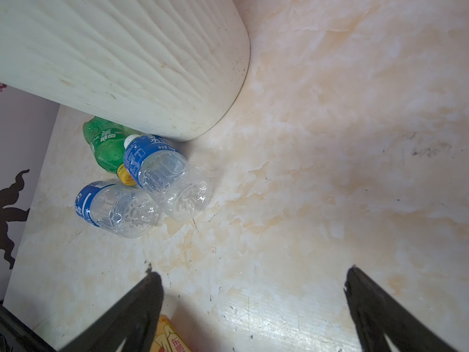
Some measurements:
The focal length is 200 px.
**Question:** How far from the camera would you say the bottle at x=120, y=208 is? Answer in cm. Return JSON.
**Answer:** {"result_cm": 25.6}

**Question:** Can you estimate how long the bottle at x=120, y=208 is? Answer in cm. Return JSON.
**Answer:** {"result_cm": 11.6}

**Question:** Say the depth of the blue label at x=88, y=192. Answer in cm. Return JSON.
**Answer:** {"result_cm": 28.4}

